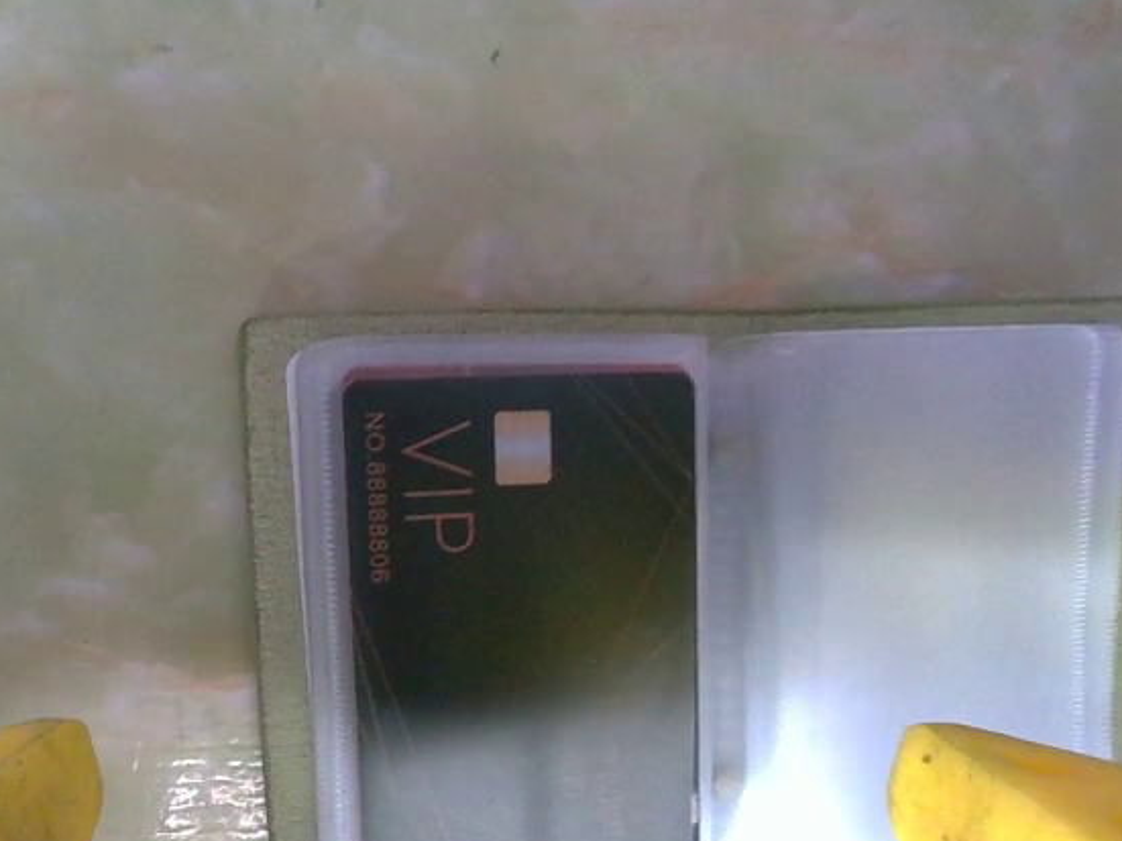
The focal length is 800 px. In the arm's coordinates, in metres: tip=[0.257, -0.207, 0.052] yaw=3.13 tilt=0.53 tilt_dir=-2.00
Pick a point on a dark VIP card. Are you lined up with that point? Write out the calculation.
Dark VIP card: pixel (520, 506)
Spot straight below the gripper: (452, 654)
Offset right in the image ≈ 0.010 m
Offset up in the image ≈ 0.023 m
Image right, in the arm's axes = (cos(yaw), sin(yaw)) = (cos(3.13), sin(3.13)) = (-1.000, 0.012)
Image up, in the arm's axes = (-sin(yaw), cos(yaw)) = (-0.012, -1.000)
Move = offset right × image right + offset up × image up = 0.010 × (-1.000, 0.012) + 0.023 × (-0.012, -1.000) = (-0.010, -0.023) m
Target = tip + move = (0.257, -0.207) + (-0.010, -0.023) = (0.247, -0.230) m
Length of the move = √((-0.010)² + (-0.023)²) = 0.025 m
Lined up (within 0.02 m)? 0.025 ≥ 0.02, so no
